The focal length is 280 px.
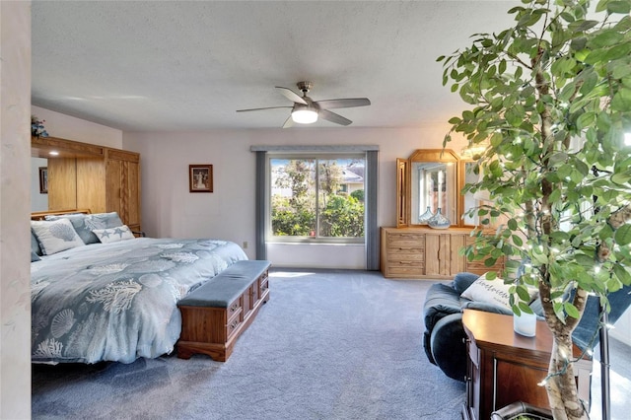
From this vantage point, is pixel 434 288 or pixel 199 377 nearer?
pixel 199 377

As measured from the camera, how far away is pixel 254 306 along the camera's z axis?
2.91m

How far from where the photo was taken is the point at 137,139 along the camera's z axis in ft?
16.6

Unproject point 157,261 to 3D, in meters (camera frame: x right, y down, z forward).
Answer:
(-1.43, 0.47, 2.52)

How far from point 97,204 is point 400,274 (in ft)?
15.5

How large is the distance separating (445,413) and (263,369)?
1.23m

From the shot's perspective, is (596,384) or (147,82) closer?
(596,384)

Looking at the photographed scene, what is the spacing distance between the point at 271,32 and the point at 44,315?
96.5 inches

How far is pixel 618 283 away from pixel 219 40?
8.23 ft

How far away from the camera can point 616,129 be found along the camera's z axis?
0.56 meters

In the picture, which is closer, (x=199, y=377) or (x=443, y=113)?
(x=199, y=377)

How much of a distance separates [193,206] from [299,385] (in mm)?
4018

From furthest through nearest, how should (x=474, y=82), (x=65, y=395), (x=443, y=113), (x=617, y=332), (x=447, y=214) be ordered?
(x=447, y=214) > (x=443, y=113) > (x=617, y=332) > (x=65, y=395) > (x=474, y=82)

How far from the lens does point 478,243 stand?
36.1 inches

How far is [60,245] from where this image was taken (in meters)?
2.95

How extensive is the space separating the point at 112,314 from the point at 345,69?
2649 mm

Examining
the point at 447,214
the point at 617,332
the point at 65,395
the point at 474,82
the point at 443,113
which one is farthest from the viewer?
the point at 447,214

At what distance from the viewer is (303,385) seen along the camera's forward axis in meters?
1.91

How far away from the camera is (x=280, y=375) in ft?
6.60

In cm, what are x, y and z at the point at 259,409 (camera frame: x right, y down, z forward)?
(-34, 122, 170)

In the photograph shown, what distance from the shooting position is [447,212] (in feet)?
15.2

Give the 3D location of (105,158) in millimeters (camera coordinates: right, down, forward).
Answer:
(-3173, -784, 4215)

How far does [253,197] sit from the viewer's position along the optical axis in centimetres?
498
